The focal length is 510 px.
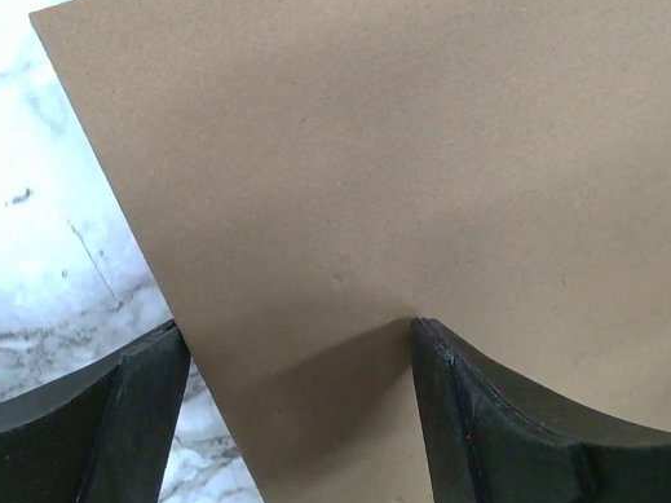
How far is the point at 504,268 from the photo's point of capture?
0.509 ft

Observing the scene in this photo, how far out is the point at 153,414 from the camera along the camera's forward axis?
0.371 feet

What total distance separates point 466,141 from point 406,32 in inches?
1.34

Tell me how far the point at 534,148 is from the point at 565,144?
10 mm

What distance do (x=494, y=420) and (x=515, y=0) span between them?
0.388 feet

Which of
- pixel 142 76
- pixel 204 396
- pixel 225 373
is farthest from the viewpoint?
pixel 204 396

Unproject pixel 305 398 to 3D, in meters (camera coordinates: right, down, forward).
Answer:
(-0.009, 0.044, 0.151)

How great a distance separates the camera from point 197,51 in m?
0.127

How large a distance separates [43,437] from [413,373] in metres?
0.108

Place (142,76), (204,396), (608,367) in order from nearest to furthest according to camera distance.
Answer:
(142,76) → (608,367) → (204,396)

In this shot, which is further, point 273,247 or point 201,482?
point 201,482

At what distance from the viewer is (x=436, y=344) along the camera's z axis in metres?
0.121

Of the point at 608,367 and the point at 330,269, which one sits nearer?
the point at 330,269

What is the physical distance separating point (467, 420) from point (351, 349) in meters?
0.060

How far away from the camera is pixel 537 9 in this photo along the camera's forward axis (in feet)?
0.477

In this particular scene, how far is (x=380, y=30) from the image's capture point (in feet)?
0.447

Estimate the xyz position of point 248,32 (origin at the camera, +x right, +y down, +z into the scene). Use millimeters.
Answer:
(-22, -55, 129)

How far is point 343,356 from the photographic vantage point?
0.494ft

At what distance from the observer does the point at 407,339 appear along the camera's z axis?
6.05 inches

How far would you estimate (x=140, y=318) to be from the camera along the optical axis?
0.631ft

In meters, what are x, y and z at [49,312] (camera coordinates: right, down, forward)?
(-0.107, 0.023, 0.185)

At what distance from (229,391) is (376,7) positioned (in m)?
0.114
